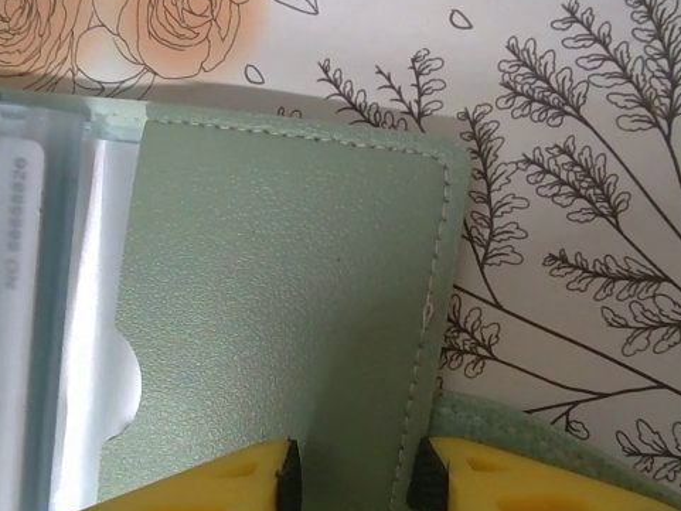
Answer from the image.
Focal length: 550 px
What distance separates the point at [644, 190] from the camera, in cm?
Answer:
From the lens, the point at [644, 190] is about 8.2 centimeters away.
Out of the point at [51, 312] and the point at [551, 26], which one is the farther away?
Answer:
Measured from the camera, the farther of the point at [51, 312] and the point at [551, 26] is the point at [51, 312].
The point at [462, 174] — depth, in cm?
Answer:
The point at [462, 174] has a depth from the camera of 8.9 centimeters.
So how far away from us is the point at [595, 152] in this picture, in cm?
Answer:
From where the picture was taken, the point at [595, 152] is about 8.4 centimeters away.
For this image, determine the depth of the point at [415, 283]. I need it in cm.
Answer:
As far as I can tell, the point at [415, 283] is 9.1 centimeters from the camera.
